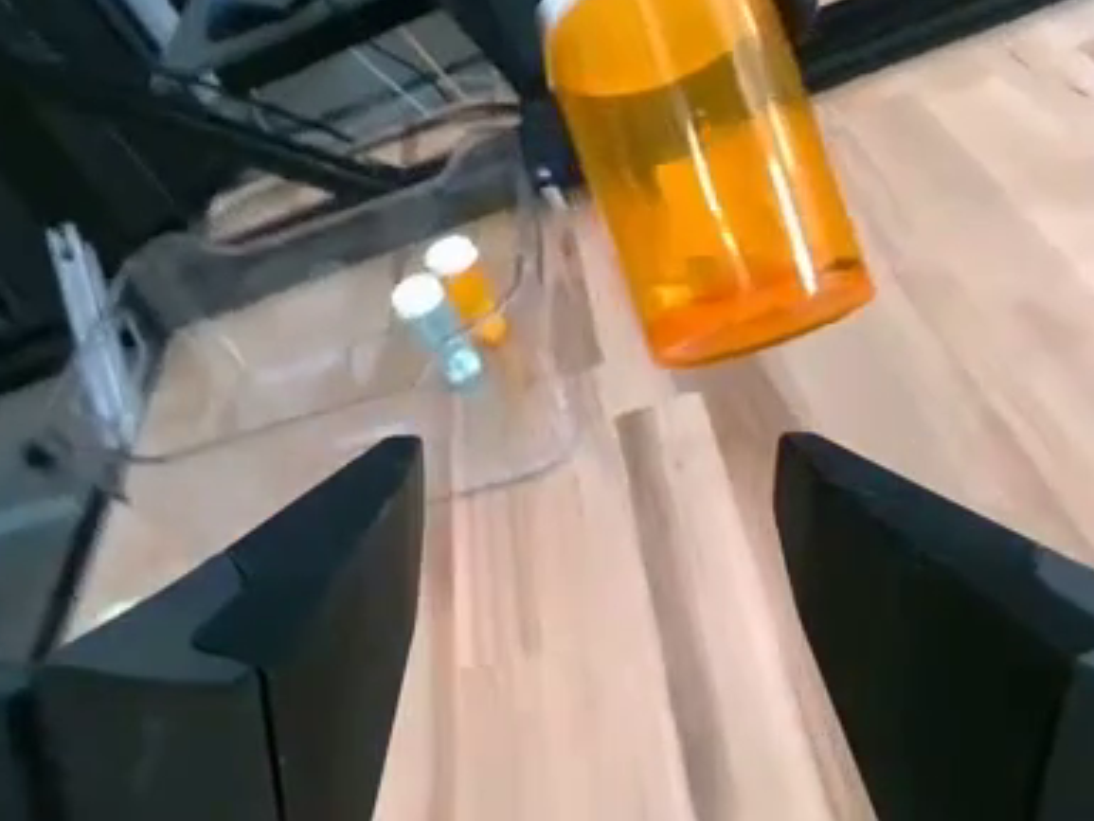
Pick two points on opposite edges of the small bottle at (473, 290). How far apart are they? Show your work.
Real size ≈ 7.0 cm
Endpoints: (440, 239), (505, 339)
Size in the image = sqrt((505 - 440)^2 + (339 - 239)^2) = 119 px
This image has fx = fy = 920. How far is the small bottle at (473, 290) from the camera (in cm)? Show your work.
Depth = focal length * real size / size in the image = 920 * 7.0 / 119 = 54.1 cm
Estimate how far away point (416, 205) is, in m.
0.614
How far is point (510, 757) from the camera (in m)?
0.352
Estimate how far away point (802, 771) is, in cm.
30.9
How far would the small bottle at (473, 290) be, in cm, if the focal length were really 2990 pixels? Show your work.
Depth = focal length * real size / size in the image = 2990 * 7.0 / 119 = 175.9 cm
